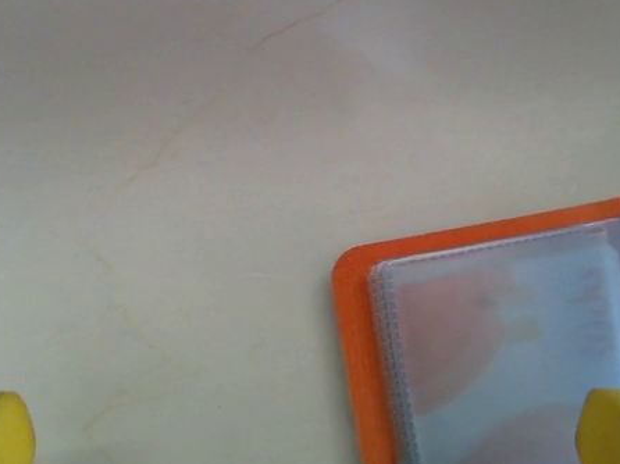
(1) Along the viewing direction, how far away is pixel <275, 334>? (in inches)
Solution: Roughly 5.1 in.
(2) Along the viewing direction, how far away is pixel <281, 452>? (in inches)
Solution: Roughly 5.0 in.
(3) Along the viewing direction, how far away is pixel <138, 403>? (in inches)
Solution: Roughly 5.0 in.
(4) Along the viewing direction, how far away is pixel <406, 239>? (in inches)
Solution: Roughly 5.2 in.
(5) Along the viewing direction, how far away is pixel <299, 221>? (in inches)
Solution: Roughly 5.1 in.
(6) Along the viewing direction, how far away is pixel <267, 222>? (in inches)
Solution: Roughly 5.1 in.
